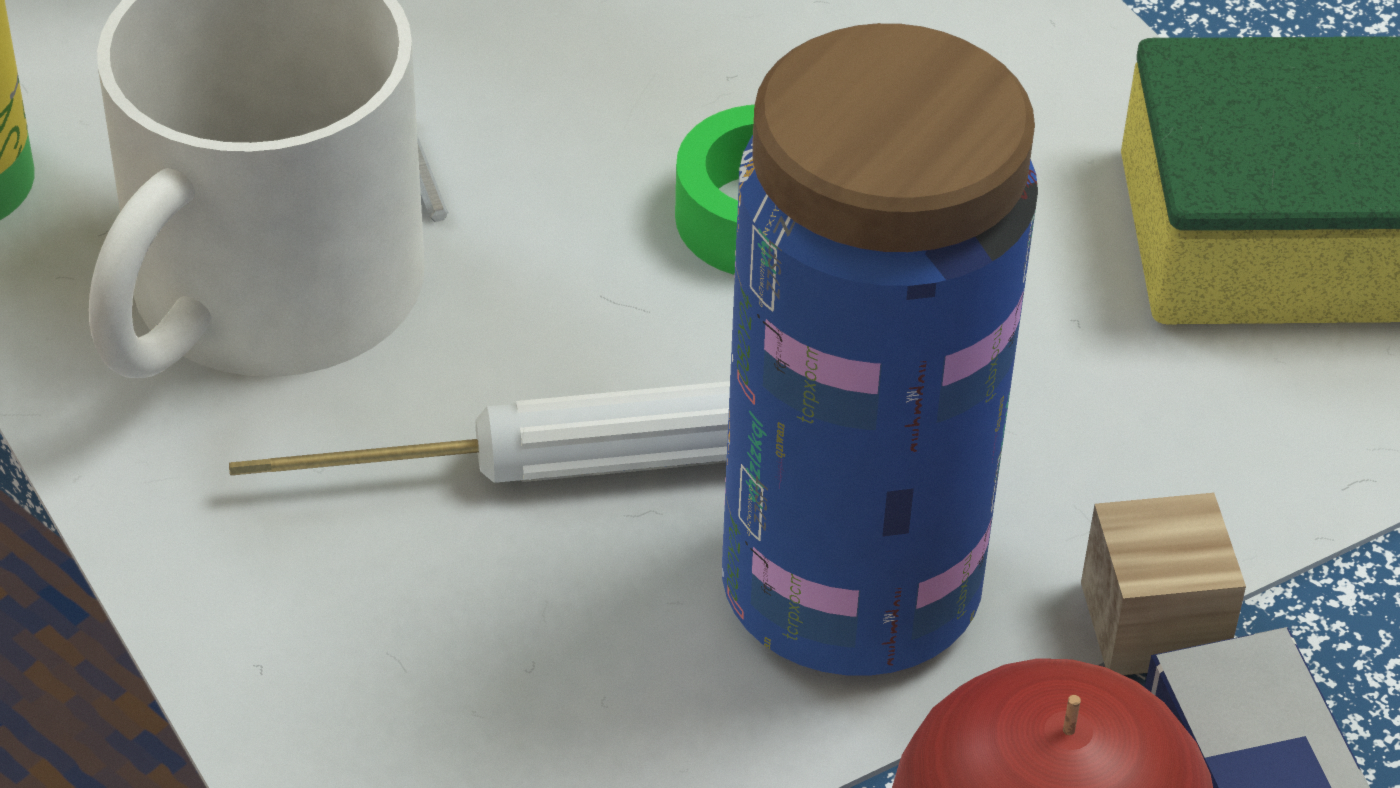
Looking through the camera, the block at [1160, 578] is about 708 mm away.
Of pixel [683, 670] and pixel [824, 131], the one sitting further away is pixel [683, 670].
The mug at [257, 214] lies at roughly 743 mm from the camera.
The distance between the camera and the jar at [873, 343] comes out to 635 mm.
